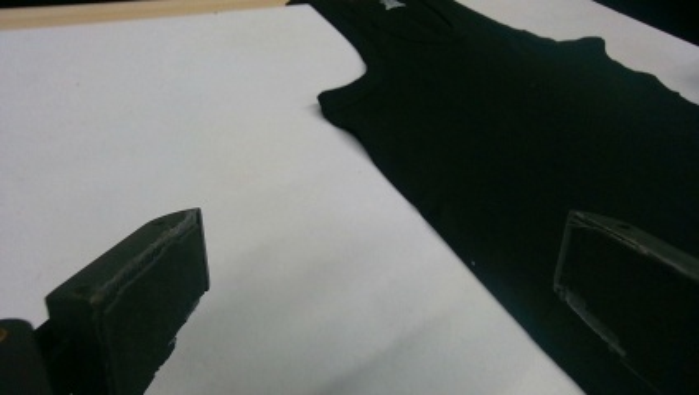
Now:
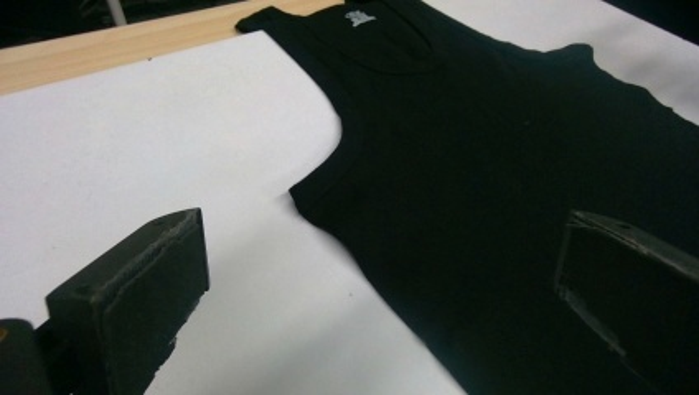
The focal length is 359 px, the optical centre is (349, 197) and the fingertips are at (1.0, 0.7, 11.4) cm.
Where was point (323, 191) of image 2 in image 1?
[347, 102]
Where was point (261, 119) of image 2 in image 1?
[301, 56]
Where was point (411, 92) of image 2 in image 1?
[430, 54]
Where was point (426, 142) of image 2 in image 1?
[439, 86]
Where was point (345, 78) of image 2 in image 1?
[374, 39]
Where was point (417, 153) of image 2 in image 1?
[430, 91]
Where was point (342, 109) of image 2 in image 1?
[368, 58]
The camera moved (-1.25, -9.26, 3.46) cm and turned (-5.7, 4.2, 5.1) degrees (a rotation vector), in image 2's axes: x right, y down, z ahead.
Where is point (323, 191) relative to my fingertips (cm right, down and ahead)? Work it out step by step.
Match in image 1: (347, 102)
Lens distortion: small
With the camera's turn undone = (347, 102) rotated by (5.7, -4.2, -5.1) degrees = (310, 64)
Disparity in y = 64 − 191 = -127 px
Pixels from centre = 64 − 197 = -133 px
Depth = (focal length × move down − pixels from centre × move ahead) ÷ disparity = (359 × (-9.26) − (-133) × 3.46) ÷ (-127) = (-3324.34 − (-460.18)) ÷ (-127) = -2864.16 ÷ (-127) = 22.6 cm
Right of the camera = (x − centre x) × depth ÷ focal length = (323 − 349) × 22.6 ÷ 359 = -1.6 cm
Down from the camera = (y − centre y) × depth ÷ focal length = (191 − 197) × 22.6 ÷ 359 = -0.4 cm
Offset = (right, down, depth) − fingertips = (-1.6, -0.4, 22.6) − (1.0, 0.7, 11.4) = (-2.6, -1.1, 11.2) cm
Between the fingers? no
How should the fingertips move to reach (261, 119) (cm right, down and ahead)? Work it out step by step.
Match in image 1: (301, 56)
Lens distortion: small
With the camera's turn undone = (301, 56) rotated by (5.7, -4.2, -5.1) degrees = (256, 17)
Disparity in y = 17 − 119 = -102 px
Pixels from centre = 17 − 197 = -180 px
Depth = (focal length × move down − pixels from centre × move ahead) ÷ disparity = (359 × (-9.26) − (-180) × 3.46) ÷ (-102) = (-3324.34 − (-622.8)) ÷ (-102) = -2701.54 ÷ (-102) = 26.5 cm
Right of the camera = (x − centre x) × depth ÷ focal length = (261 − 349) × 26.5 ÷ 359 = -6.5 cm
Down from the camera = (y − centre y) × depth ÷ focal length = (119 − 197) × 26.5 ÷ 359 = -5.8 cm
Offset = (right, down, depth) − fingertips = (-6.5, -5.8, 26.5) − (1.0, 0.7, 11.4) = (-7.5, -6.5, 15.1) cm
Between the fingers? no
